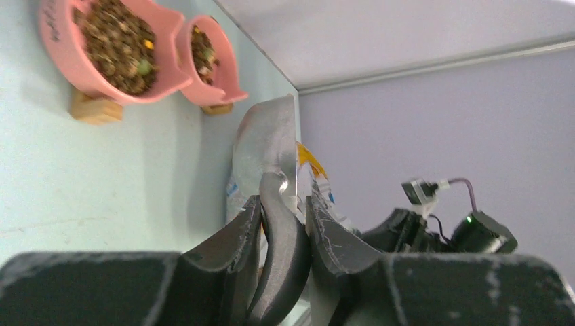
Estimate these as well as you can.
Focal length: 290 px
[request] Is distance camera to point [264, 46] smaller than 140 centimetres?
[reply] yep
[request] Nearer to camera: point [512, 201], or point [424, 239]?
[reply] point [424, 239]
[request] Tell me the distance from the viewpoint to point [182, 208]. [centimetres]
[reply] 41.6
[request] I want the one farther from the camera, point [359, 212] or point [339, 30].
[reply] point [359, 212]
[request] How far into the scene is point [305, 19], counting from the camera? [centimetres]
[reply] 66.7
